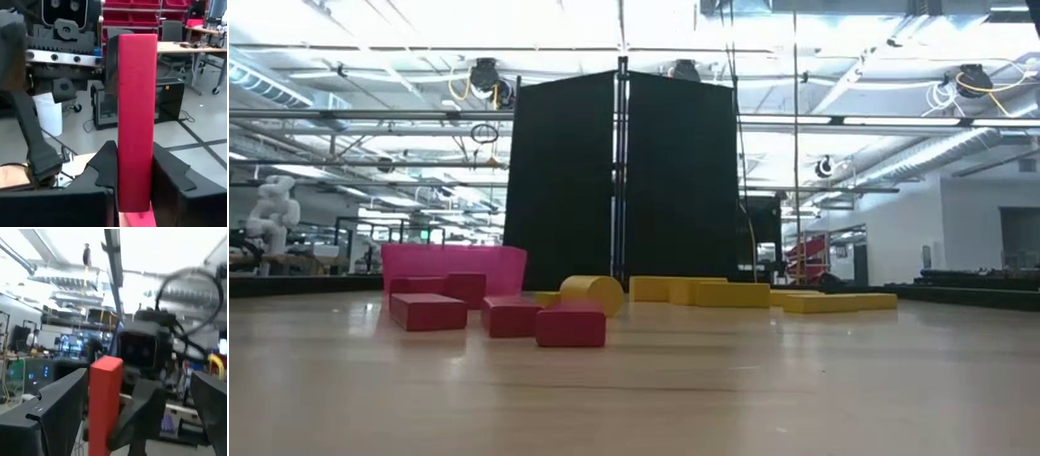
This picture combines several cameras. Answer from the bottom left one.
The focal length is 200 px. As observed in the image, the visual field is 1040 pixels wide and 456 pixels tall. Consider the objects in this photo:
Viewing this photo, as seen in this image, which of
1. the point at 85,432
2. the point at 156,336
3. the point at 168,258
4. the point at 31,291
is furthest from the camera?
the point at 31,291

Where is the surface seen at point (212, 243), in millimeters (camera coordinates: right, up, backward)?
(1561, 1561, -3118)

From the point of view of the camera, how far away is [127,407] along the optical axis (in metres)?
0.173

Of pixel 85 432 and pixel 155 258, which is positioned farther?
pixel 155 258

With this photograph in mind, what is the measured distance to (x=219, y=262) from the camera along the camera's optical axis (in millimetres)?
3486

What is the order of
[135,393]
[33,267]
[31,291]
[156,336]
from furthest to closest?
[31,291] > [33,267] > [156,336] > [135,393]

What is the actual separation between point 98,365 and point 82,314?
491.7 centimetres

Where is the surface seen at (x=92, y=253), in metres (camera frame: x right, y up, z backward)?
(-0.379, 1.610, -3.738)

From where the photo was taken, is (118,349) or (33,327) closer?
(118,349)

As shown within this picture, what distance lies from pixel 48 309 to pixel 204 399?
5.148m

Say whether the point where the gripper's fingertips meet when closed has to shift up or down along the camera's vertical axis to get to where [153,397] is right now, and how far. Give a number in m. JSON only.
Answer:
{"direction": "down", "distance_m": 0.032}

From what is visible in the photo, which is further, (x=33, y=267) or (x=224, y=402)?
(x=33, y=267)

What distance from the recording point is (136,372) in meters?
0.231

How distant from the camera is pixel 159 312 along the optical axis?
284 mm

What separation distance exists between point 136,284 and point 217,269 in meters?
1.512

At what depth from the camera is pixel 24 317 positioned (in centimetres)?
485.1

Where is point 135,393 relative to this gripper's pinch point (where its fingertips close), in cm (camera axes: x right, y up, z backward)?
(0.6, -2.8, -8.5)

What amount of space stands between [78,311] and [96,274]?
3.666 feet

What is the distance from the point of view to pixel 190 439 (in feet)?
0.672

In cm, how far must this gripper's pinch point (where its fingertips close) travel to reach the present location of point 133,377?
12.2

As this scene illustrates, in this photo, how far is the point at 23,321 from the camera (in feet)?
15.838

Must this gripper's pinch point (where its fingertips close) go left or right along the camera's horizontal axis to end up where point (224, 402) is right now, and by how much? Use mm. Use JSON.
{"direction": "right", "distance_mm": 27}

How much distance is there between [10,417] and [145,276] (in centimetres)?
435.2

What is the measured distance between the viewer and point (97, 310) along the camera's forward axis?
4971mm

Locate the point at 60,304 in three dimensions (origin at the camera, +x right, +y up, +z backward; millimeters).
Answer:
(-1261, 909, -4941)

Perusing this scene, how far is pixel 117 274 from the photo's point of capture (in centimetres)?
267.3

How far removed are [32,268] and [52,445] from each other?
15.388ft
